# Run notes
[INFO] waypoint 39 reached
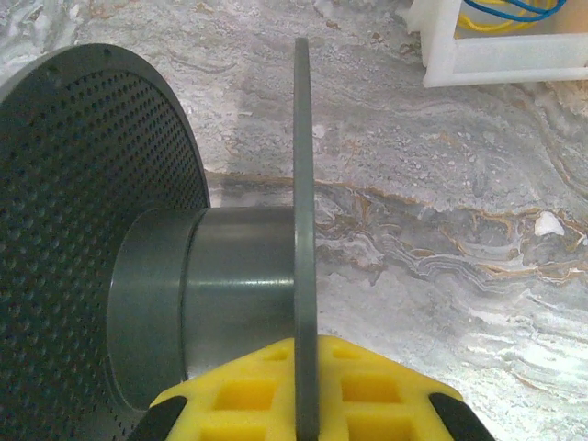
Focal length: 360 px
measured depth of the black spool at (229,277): 121 mm
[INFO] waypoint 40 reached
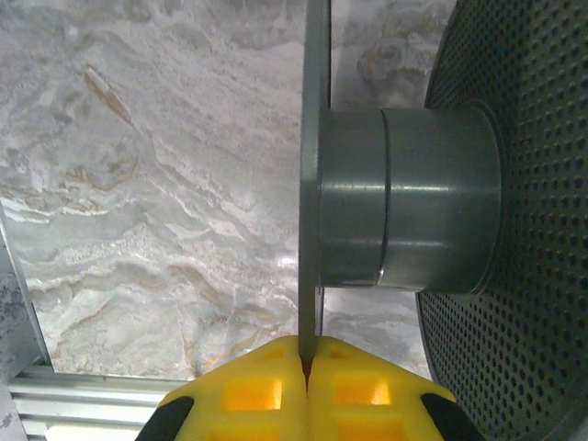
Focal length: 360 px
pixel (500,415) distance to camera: 105 mm
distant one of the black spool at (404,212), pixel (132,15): pixel (132,15)
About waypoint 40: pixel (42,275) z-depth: 323 mm
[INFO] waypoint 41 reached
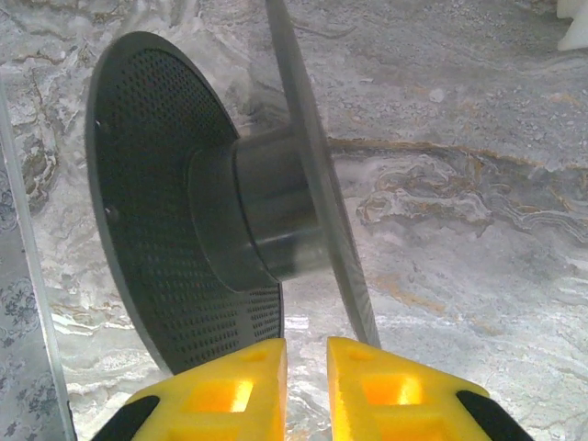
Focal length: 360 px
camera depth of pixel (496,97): 266 mm
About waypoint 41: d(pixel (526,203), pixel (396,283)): 120 mm
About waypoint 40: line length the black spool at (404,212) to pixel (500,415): 67 mm
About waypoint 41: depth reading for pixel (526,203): 280 mm
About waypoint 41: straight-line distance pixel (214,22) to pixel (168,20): 37 mm
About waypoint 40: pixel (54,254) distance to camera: 315 mm
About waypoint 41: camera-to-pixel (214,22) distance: 276 mm
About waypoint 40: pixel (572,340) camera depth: 78 mm
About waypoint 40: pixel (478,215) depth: 114 mm
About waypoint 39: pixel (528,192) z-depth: 260 mm
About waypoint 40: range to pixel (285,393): 65 mm
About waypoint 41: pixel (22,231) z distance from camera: 374 mm
